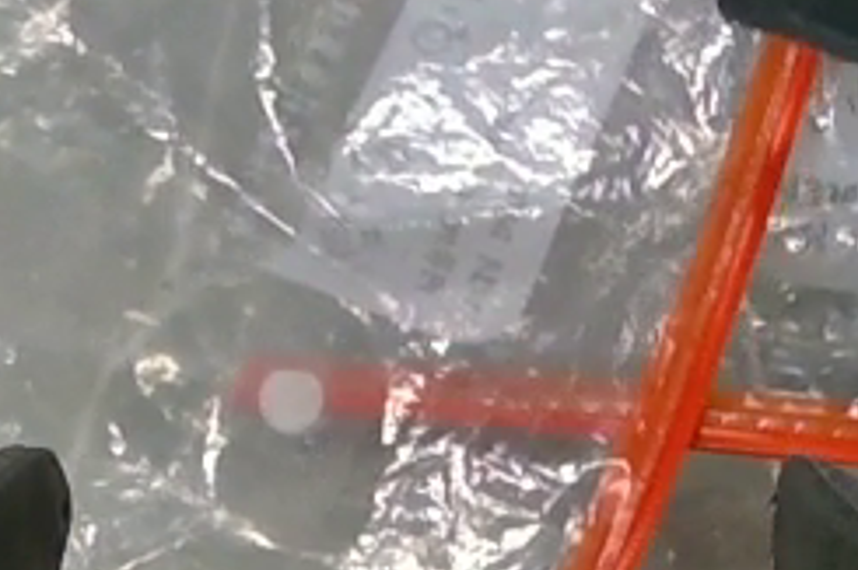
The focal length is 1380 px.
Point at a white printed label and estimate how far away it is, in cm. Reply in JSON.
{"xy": [460, 159], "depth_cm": 35.3}
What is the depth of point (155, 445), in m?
0.319
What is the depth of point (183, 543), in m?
0.312
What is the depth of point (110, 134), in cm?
34.1
